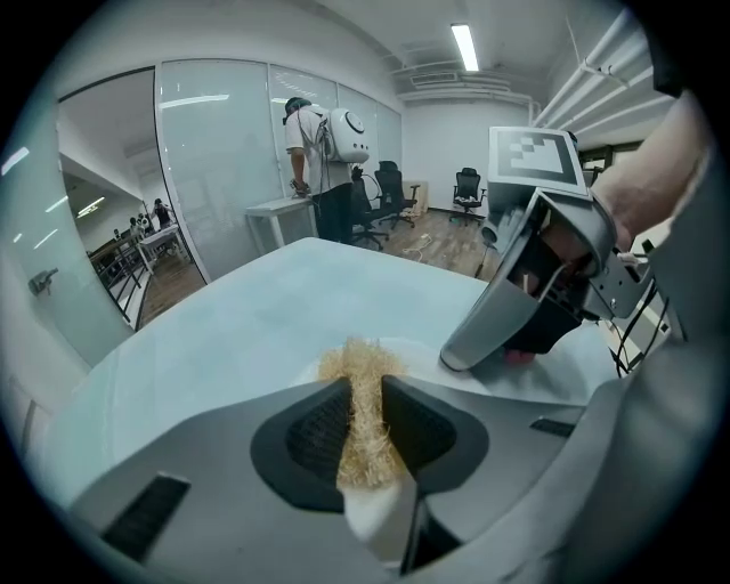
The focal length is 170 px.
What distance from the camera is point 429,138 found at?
9.818ft

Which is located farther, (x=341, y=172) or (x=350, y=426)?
(x=341, y=172)

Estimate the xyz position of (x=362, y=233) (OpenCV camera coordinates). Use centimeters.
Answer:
(0.8, -75.8, 227.1)

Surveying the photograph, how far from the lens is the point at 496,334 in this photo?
0.301 ft

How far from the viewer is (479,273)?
165.9cm

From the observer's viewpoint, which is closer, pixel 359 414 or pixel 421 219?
pixel 359 414

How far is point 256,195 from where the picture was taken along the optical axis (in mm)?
1436

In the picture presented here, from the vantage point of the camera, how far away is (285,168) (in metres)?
1.568

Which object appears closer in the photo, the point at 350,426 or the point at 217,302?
the point at 350,426

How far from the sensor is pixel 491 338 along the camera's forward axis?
0.094 meters

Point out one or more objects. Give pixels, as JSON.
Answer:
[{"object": "scrubber", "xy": [361, 368]}]

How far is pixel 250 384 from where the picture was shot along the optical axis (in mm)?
118

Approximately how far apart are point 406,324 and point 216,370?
0.635 feet

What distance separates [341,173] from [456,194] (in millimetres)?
3183

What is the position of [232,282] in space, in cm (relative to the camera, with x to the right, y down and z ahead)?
(-21.6, -1.1, 24.8)

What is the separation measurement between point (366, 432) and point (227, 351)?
0.497ft

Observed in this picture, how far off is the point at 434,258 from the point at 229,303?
2064 millimetres

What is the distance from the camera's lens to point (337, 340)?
158 mm
